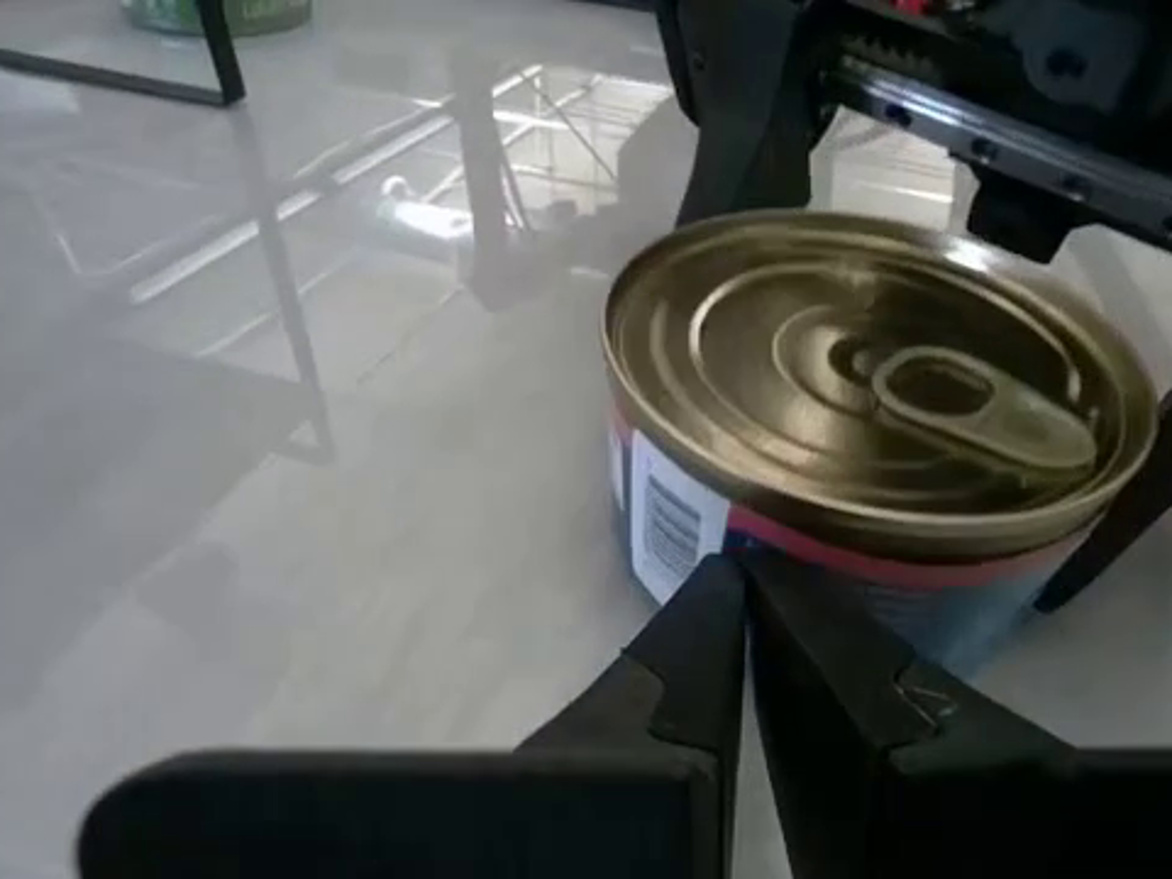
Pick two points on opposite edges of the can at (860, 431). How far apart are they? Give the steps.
True size ≈ 6.9 cm
Endpoints: (608, 372), (1117, 491)
Size in the image = sqrt((1117 - 608)^2 + (491 - 372)^2) = 523 px
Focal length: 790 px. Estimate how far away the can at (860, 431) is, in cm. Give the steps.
Depth = focal length * true size / size in the image = 790 * 6.9 / 523 = 10.4 cm
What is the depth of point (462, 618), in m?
0.134
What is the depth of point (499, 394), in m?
0.180
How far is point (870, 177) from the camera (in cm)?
29.6
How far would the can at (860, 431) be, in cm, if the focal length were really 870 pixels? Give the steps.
Depth = focal length * true size / size in the image = 870 * 6.9 / 523 = 11.5 cm
